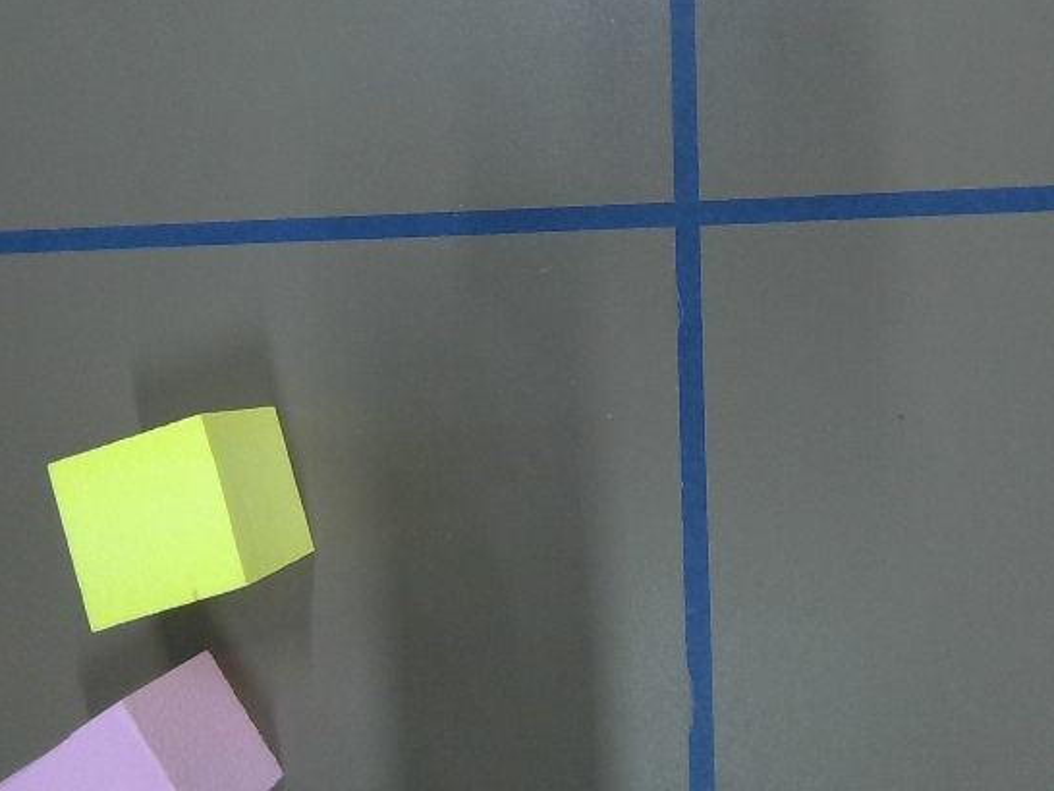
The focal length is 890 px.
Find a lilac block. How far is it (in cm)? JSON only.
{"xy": [182, 734], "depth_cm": 32.8}
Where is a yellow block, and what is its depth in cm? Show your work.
Pixel: (182, 512)
Edge pixels: (156, 429), (206, 598)
Apparent size = sqrt((206 - 156)^2 + (598 - 429)^2) = 176 px
Physical size: about 6.2 cm
Distance = focal length * physical size / apparent size = 890 * 6.2 / 176 = 31.4 cm
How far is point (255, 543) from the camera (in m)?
0.323
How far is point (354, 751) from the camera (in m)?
0.364
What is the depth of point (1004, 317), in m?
0.347
